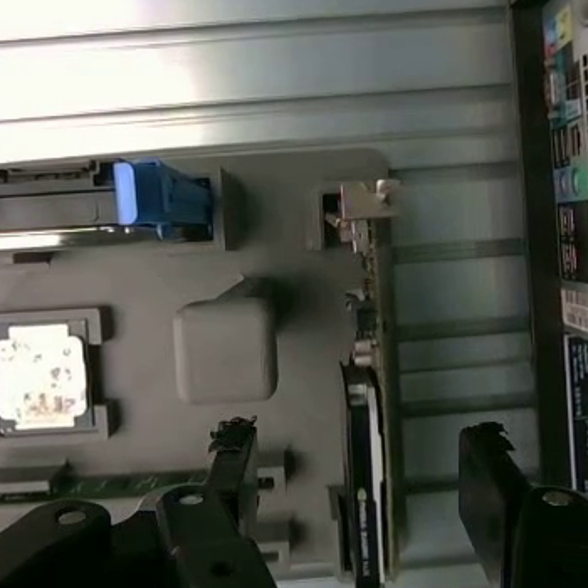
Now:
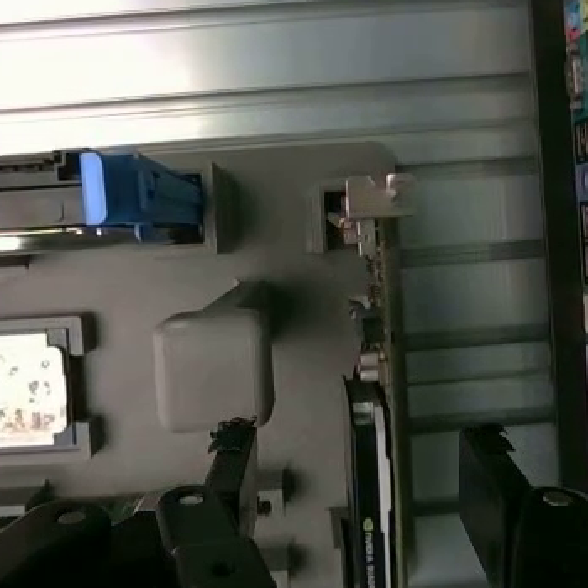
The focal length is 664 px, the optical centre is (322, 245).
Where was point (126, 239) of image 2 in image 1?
[148, 237]
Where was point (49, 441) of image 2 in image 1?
[70, 423]
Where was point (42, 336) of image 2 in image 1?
[64, 327]
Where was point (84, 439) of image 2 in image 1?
[102, 421]
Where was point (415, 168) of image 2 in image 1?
[406, 172]
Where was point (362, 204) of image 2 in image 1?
[355, 206]
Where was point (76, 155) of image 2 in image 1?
[110, 164]
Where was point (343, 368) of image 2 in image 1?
[340, 355]
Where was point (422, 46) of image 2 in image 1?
[413, 59]
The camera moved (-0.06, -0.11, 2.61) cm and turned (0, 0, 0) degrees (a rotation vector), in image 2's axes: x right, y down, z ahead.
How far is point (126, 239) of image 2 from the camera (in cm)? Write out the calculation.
Same point in image 1: (148, 237)
Lens distortion: small
Without the rotation = (148, 237) rotated by (0, 0, 0) degrees = (148, 237)
Disparity in x = 148 - 126 = 22 px
Pixels from centre = 148 - 322 = -174 px
Depth = (focal length * move right - pixels from centre * move ahead) / disparity = (664 * (-0.06) - (-174) * 2.61) / 22 = (-39.84 - (-454.14)) / 22 = 414.3 / 22 = 18.8 cm
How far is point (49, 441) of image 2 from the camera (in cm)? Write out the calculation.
Same point in image 1: (70, 423)
Lens distortion: small
Without the rotation = (70, 423) rotated by (0, 0, 0) degrees = (70, 423)
Disparity in x = 70 - 49 = 21 px
Pixels from centre = 70 - 322 = -252 px
Depth = (focal length * move right - pixels from centre * move ahead) / disparity = (664 * (-0.06) - (-252) * 2.61) / 21 = (-39.84 - (-657.72)) / 21 = 617.88 / 21 = 29.4 cm
